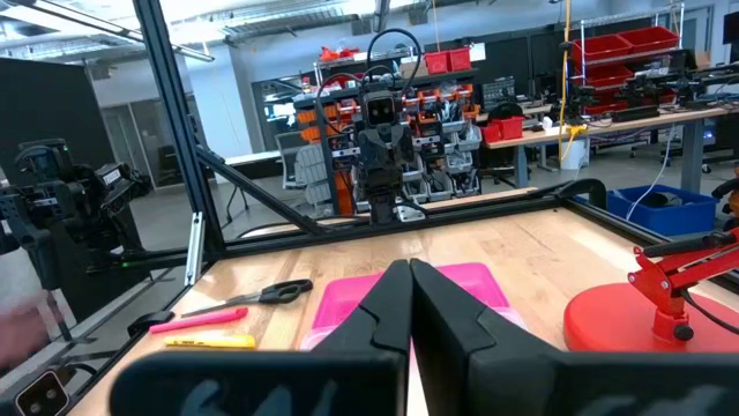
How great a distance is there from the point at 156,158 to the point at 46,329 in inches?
118.83

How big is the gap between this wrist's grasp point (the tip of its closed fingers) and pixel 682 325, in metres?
0.318

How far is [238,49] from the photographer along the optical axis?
4.761 metres

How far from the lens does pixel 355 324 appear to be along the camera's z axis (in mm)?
66

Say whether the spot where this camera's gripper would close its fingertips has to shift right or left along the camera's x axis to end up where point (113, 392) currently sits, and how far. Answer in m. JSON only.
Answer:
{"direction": "left", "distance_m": 0.035}

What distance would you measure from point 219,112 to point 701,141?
16.133 feet

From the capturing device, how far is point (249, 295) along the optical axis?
587 mm

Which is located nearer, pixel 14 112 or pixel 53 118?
pixel 14 112

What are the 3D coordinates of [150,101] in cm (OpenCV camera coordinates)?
(-270.8, -132.9, 454.1)

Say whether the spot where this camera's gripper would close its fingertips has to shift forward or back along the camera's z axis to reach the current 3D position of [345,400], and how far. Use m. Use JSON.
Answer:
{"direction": "back", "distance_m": 0.074}

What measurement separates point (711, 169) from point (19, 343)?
504.1 cm

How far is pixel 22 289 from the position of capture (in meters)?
2.022

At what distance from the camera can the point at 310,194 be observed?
2.749 m

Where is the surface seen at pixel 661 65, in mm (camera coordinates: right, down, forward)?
(2677, -1332, 3412)

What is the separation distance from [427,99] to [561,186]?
1568 millimetres

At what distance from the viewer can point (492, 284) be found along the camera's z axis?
427 millimetres

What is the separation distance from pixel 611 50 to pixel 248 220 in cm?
380.6

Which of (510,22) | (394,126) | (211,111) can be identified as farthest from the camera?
(211,111)

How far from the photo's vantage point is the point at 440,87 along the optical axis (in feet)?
7.341

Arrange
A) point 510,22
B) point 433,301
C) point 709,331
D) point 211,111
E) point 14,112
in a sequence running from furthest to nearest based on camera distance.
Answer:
point 211,111 → point 510,22 → point 14,112 → point 709,331 → point 433,301

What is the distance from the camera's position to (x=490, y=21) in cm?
431.9

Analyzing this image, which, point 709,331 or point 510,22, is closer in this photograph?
point 709,331

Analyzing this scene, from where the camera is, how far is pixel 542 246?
0.585 m

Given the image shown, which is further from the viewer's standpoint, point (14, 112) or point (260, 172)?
point (260, 172)

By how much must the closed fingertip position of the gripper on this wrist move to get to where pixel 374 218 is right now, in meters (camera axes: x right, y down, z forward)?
(-0.004, 0.001, 0.667)

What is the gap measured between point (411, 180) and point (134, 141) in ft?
13.281

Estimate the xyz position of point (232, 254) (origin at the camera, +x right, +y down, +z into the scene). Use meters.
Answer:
(-0.289, 0.094, 0.775)
